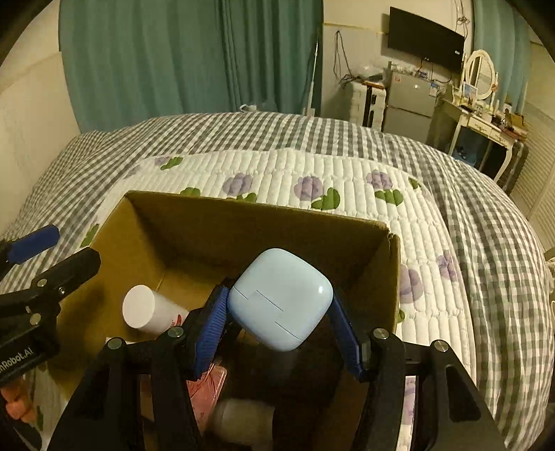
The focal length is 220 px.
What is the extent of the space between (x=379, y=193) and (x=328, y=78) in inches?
73.19

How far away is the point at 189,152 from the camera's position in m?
0.373

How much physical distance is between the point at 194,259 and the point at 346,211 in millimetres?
191

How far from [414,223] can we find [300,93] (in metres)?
2.000

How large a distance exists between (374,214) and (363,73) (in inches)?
63.00

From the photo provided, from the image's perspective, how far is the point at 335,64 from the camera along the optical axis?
147.4 centimetres

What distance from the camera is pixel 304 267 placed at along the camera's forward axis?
104 millimetres

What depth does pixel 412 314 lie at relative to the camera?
0.558 feet

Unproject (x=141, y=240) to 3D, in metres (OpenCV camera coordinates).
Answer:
(-0.137, 0.014, 0.189)

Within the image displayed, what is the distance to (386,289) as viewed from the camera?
0.104 metres

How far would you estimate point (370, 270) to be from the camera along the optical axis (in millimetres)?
137

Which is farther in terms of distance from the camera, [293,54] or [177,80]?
[293,54]

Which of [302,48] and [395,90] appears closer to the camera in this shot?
[395,90]

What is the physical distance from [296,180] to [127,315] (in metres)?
0.256

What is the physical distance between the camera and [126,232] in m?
0.167

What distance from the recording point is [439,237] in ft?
0.735

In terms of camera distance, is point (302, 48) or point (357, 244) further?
point (302, 48)

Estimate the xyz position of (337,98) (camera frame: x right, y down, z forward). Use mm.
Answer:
(547, -1164, 1692)

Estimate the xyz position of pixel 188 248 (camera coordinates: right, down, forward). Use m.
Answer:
(-0.092, 0.024, 0.213)

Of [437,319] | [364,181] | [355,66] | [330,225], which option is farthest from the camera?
[355,66]

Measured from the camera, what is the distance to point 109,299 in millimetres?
149

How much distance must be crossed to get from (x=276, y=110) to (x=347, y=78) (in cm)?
75.6

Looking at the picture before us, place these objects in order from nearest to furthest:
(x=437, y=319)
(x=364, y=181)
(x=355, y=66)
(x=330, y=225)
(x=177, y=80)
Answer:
(x=330, y=225), (x=437, y=319), (x=364, y=181), (x=177, y=80), (x=355, y=66)
